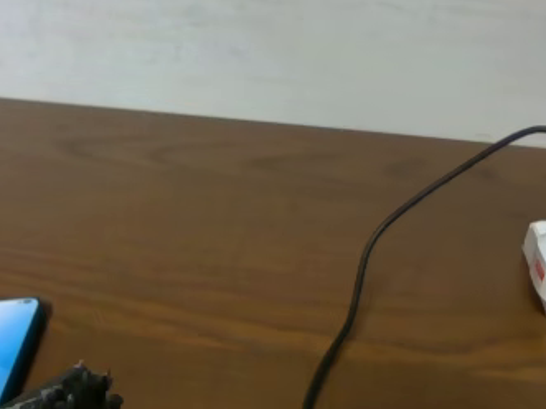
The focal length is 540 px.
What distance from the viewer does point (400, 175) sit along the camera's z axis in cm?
49.1

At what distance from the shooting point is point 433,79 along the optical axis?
558 mm

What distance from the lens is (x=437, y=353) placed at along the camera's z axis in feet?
1.01

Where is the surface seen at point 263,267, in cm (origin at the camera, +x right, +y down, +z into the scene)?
(-0.6, 4.4, 37.7)

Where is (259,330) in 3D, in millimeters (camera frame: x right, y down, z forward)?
(-7, 76, 328)

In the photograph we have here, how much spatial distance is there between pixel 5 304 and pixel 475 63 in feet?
1.53

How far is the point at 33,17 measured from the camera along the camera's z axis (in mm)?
642

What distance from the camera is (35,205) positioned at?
1.460 ft

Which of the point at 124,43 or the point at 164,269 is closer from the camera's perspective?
the point at 164,269

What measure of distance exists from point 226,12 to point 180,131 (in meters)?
0.14

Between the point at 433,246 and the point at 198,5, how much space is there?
0.36m

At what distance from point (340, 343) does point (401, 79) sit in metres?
0.35

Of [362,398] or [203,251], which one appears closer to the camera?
[362,398]

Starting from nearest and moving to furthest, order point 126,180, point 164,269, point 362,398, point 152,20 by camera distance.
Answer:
1. point 362,398
2. point 164,269
3. point 126,180
4. point 152,20

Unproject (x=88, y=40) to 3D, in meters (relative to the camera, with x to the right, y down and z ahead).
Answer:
(-0.204, -0.185, 0.638)

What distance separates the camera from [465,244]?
0.40 m

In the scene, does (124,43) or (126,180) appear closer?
(126,180)

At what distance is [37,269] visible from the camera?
0.38m

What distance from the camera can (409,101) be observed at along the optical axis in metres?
0.58

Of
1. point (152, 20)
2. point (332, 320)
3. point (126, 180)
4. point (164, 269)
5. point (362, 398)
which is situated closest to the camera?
point (362, 398)

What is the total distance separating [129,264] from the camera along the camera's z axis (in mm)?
382

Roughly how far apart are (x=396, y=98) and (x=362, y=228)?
0.724ft

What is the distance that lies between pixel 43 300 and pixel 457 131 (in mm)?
438
